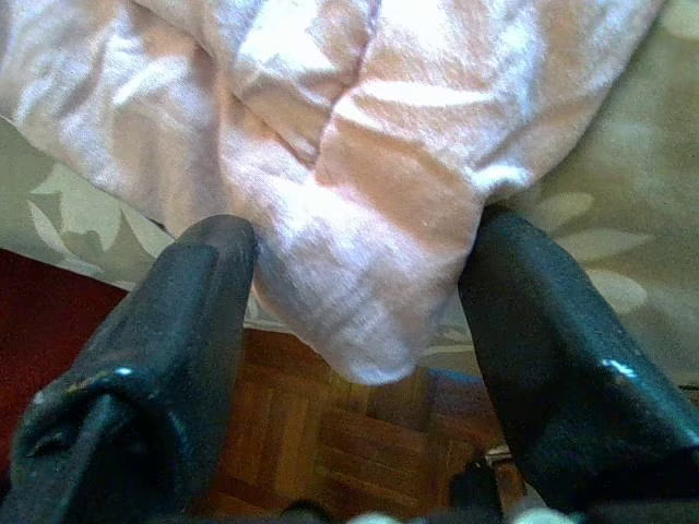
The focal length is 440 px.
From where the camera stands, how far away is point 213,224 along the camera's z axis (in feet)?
0.29

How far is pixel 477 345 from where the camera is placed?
3.52 inches

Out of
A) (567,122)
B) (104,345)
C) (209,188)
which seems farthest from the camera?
(209,188)

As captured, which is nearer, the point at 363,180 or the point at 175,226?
the point at 363,180

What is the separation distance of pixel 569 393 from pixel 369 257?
0.04 meters

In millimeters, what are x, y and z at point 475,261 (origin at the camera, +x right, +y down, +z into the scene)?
(26, 1, 88)

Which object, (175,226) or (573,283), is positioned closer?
(573,283)

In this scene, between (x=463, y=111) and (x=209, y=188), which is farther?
(x=209, y=188)

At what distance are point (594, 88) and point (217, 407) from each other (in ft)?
0.27

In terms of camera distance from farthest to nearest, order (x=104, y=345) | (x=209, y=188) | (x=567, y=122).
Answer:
1. (x=209, y=188)
2. (x=567, y=122)
3. (x=104, y=345)

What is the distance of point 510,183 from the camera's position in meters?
0.08

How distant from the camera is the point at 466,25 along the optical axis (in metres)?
0.07

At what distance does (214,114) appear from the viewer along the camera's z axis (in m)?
0.10

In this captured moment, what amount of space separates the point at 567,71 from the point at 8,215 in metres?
0.21

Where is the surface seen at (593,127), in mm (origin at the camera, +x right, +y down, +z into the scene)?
(44, -24, 78)

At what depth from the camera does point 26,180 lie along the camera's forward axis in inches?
6.53

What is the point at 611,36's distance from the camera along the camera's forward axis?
0.07 metres

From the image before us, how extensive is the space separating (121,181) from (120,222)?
4.6 centimetres

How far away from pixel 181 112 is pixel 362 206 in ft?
0.17

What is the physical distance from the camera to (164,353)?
0.183ft

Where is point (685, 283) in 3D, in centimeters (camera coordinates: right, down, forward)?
(6.7, 0.5, 8.4)

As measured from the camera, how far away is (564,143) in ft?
0.26

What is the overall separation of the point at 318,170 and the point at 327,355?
1.75 inches
